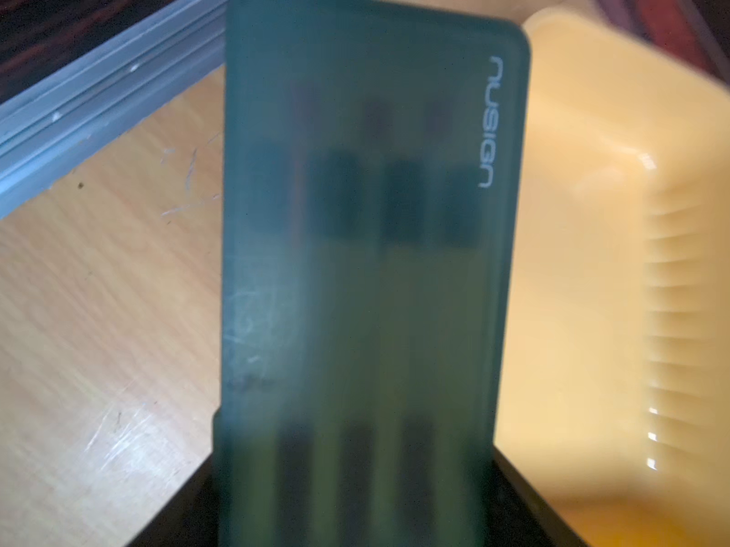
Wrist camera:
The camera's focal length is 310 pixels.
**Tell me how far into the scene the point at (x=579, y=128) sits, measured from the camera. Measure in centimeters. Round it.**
28

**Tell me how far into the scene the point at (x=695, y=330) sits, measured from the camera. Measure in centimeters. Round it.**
28

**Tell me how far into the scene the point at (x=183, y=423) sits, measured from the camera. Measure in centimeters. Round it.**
18

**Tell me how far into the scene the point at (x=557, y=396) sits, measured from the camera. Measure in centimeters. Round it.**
27

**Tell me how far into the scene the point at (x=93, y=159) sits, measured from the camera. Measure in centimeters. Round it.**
18

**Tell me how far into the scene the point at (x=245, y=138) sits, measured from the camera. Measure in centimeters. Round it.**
7

